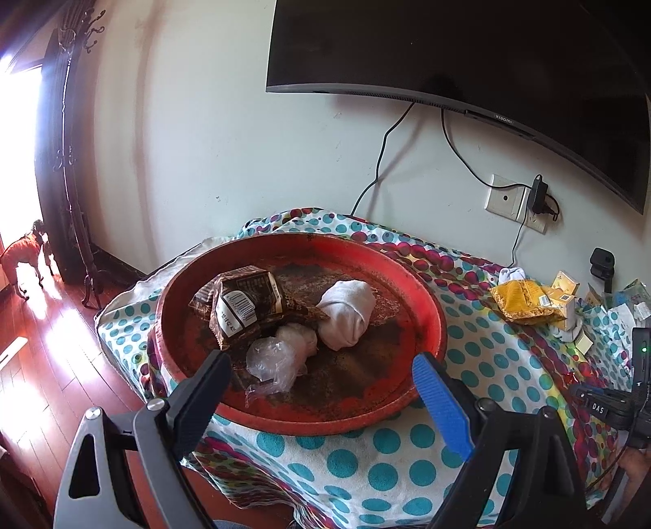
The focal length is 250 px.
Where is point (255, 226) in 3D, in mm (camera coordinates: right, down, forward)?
(-166, -138, 606)

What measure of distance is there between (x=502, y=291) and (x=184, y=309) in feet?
1.58

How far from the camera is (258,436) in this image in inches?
6.68

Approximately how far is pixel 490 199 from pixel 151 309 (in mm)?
787

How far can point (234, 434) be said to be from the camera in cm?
18.1

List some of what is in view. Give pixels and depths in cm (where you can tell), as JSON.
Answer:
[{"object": "clear plastic bag", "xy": [272, 360]}, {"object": "rolled white sock", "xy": [347, 315], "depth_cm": 24.4}, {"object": "round red tray", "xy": [427, 309], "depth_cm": 29.0}, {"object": "brown snack packet", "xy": [245, 303], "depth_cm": 20.8}]

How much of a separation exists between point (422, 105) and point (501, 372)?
513 mm

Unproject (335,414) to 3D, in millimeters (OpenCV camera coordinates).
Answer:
(12, 114, 193)

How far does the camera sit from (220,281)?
0.725 ft

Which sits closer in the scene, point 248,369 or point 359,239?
point 248,369

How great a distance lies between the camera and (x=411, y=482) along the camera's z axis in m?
0.14

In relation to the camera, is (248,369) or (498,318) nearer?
(248,369)

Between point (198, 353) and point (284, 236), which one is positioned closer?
point (198, 353)

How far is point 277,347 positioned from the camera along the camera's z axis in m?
0.20

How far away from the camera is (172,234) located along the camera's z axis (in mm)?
904

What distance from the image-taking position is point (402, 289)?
0.35 metres

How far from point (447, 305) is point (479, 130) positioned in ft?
1.26

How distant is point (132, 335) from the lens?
0.40 m
